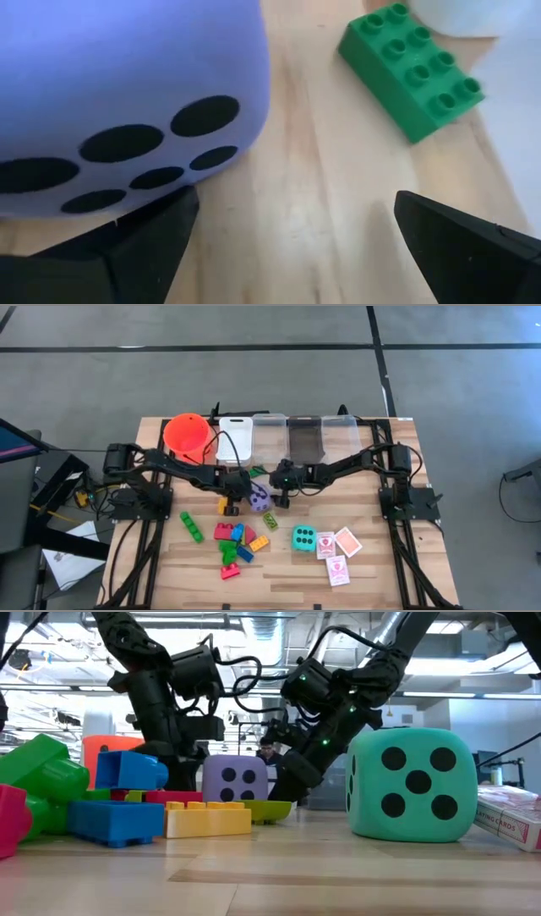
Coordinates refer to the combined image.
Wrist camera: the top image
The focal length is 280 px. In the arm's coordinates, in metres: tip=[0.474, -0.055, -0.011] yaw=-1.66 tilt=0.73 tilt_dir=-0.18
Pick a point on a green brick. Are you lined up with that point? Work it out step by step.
Green brick: at (415, 68)
Going straight down, the gripper lands at: (297, 199)
Gap right in the picture ≈ 0.047 m
Gap up in the picture ≈ 0.050 m
Picture right, in the arm's axes = (cos(yaw), sin(yaw)) = (cos(-1.66), sin(-1.66)) = (-0.089, -0.996)
Picture up, in the arm's axes = (-sin(yaw), cos(yaw)) = (0.996, -0.089)
Move = gap right × picture right + gap up × picture up = 0.047 × (-0.089, -0.996) + 0.050 × (0.996, -0.089) = (0.046, -0.051) m
Goal = tip + move = (0.474, -0.055) + (0.046, -0.051) = (0.520, -0.106) m
Distance to move = √(0.046² + (-0.051)²) = 0.069 m
Lined up (within 0.02 m)? 0.069 ≥ 0.02, so no
